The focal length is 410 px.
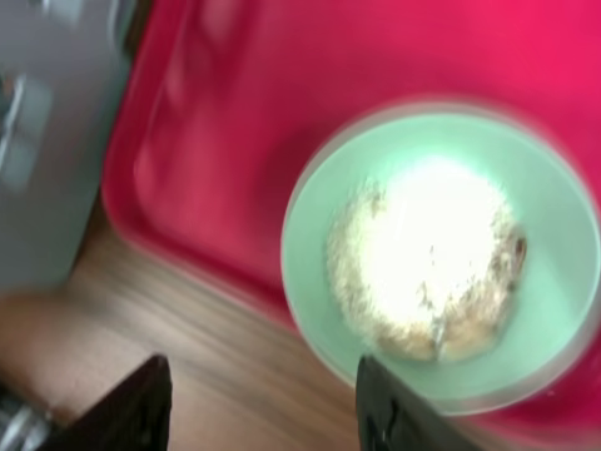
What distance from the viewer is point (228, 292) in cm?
24.0

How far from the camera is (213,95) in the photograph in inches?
9.51

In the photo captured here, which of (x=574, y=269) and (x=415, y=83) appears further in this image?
(x=415, y=83)

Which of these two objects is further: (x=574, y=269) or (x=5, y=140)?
(x=5, y=140)

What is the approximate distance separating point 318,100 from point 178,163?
9.4 cm

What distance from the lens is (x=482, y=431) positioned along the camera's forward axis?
202 mm

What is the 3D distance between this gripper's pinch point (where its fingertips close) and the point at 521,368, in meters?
0.134

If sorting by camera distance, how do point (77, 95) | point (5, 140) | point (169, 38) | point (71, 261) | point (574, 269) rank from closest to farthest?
point (574, 269)
point (5, 140)
point (77, 95)
point (169, 38)
point (71, 261)

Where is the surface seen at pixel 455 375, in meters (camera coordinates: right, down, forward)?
(0.070, 0.068, 0.192)

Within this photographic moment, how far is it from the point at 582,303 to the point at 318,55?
170 mm

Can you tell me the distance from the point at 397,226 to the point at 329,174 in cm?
4.2

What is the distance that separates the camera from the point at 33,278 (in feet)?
0.809

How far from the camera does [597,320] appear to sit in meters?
0.194

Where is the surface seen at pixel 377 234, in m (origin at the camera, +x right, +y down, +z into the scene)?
(0.038, 0.005, 0.207)

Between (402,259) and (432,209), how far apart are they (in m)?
0.028

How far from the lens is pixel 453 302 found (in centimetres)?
19.8

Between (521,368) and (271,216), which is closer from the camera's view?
(521,368)

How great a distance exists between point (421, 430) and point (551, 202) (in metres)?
0.151

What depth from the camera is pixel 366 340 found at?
20.8 cm

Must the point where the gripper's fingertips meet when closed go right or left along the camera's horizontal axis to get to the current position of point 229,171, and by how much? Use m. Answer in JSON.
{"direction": "left", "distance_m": 0.033}

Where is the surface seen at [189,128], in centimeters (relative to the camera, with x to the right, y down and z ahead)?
(-6.9, -6.0, 24.6)

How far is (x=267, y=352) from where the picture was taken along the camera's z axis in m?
0.235

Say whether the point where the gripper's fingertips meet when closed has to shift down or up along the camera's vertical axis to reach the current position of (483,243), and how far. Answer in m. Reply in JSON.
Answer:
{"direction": "up", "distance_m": 0.026}

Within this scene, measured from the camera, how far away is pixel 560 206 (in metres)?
0.177

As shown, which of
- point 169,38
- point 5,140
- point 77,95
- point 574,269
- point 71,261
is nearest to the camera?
point 574,269

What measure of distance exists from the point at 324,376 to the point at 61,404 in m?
0.193

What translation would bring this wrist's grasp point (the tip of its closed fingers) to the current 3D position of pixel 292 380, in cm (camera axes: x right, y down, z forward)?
(0.4, 5.3, 13.7)
